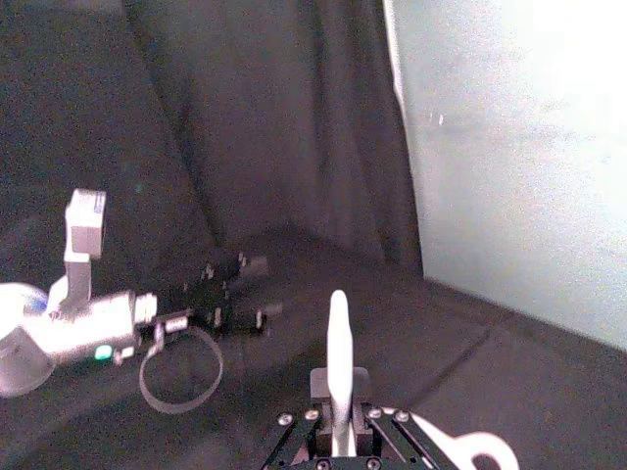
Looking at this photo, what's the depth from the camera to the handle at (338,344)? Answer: 15 cm
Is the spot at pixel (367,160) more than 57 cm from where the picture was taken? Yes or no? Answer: yes
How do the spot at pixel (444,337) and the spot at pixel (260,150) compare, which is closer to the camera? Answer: the spot at pixel (444,337)
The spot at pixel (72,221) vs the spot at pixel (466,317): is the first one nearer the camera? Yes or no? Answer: yes
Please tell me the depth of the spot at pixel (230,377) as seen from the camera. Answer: 48 cm
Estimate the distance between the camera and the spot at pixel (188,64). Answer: 77 cm
